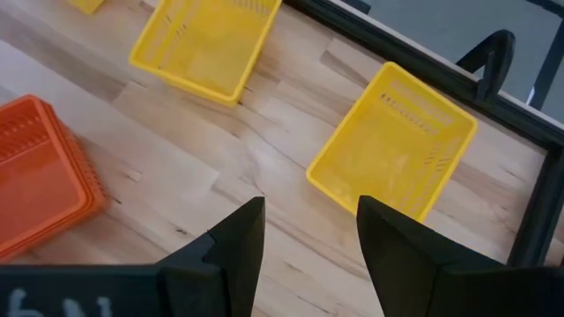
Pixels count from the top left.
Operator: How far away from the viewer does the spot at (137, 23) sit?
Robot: about 352mm
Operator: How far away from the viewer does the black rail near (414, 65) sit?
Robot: about 352mm
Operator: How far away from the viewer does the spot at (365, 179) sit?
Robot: about 327mm
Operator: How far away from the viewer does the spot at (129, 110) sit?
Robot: about 327mm
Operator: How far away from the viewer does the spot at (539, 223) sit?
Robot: about 311mm
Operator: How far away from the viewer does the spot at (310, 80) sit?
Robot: about 350mm
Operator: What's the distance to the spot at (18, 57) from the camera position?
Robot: about 333mm
